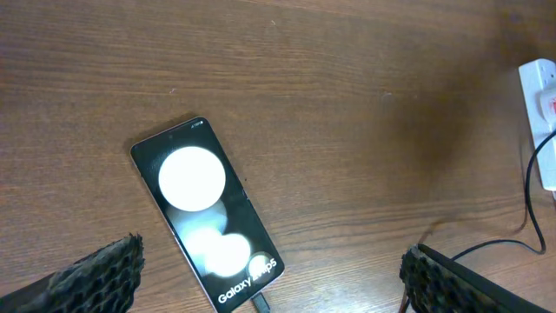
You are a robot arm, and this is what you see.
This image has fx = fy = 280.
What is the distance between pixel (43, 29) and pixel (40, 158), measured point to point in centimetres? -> 10.7
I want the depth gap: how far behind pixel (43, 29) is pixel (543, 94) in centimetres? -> 19.5
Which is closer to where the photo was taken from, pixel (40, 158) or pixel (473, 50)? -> pixel (40, 158)
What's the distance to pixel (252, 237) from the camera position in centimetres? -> 25.8
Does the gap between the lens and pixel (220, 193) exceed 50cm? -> No.
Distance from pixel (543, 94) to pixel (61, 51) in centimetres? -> 61.5
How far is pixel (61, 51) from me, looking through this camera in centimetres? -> 23.2
